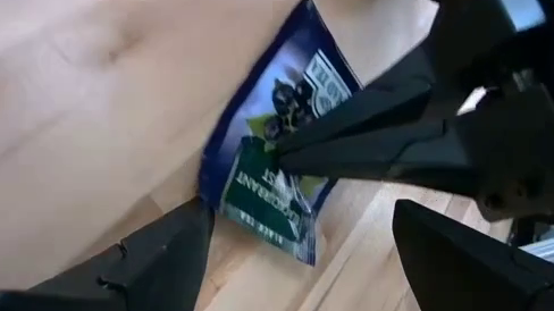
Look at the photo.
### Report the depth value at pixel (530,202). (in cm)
roughly 9.0 centimetres

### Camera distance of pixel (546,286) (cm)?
roughly 6.1 centimetres

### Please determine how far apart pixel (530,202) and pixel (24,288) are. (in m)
roughly 0.110 metres

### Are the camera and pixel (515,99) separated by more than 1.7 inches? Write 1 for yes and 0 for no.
1

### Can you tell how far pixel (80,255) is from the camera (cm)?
roughly 6.7 centimetres

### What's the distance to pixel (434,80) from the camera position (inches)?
roughly 3.6 inches

